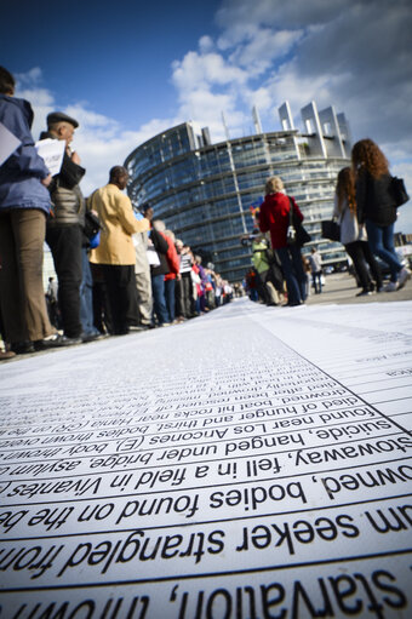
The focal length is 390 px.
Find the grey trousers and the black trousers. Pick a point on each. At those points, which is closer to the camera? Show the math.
Grey trousers: pixel (144, 296), depth ≈ 477.0 cm
Black trousers: pixel (68, 273), depth ≈ 294.0 cm
Compare the depths: 294.0 < 477.0
Closer to the camera: black trousers
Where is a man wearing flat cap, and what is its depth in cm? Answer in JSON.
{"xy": [67, 225], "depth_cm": 301.2}
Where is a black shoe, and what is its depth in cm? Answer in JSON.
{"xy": [56, 342], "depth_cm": 287.9}
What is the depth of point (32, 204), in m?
2.461
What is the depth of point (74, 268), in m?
2.972
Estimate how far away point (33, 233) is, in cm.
250.6
